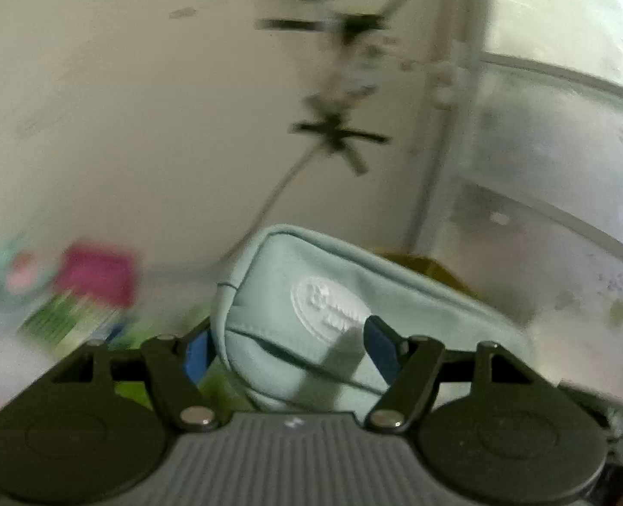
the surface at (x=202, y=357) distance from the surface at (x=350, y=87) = 48 cm
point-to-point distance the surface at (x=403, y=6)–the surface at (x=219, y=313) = 70 cm
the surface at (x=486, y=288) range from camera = 58 cm
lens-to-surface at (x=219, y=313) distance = 12 cm
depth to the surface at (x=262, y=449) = 5 cm
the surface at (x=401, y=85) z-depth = 59 cm
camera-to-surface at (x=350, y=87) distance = 46 cm
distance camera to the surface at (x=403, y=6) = 50 cm
